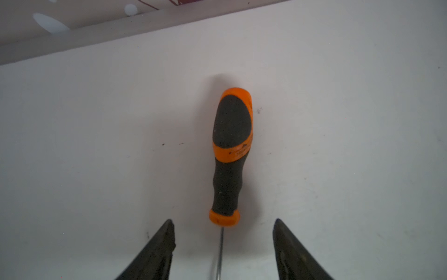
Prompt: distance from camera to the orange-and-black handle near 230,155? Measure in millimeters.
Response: 95

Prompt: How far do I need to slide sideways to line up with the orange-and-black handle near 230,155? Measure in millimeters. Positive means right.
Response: 6

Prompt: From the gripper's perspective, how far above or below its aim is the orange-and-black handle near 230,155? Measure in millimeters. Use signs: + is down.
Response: -36

